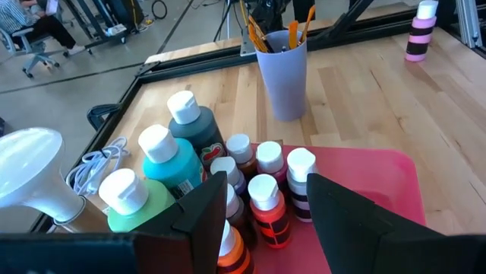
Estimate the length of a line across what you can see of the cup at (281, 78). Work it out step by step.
Physical size ≈ 14.5 cm
Endpoints: (281, 30), (281, 120)
Size in the image = 120 - 30 = 90 px
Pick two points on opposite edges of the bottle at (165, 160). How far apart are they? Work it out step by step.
Physical size ≈ 4.8 cm
Endpoints: (145, 175), (190, 144)
Size in the image = √((190 - 145)² + (175 - 144)²) = 55 px
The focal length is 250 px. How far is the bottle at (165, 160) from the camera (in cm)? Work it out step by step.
Distance = focal length · physical size / size in the image = 250 · 4.8 / 55 = 21.8 cm
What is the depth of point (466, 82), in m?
0.395
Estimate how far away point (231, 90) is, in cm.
53.8
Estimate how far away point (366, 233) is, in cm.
6.3
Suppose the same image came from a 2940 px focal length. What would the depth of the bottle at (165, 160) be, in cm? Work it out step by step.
Distance = focal length · physical size / size in the image = 2940 · 4.8 / 55 = 256.6 cm
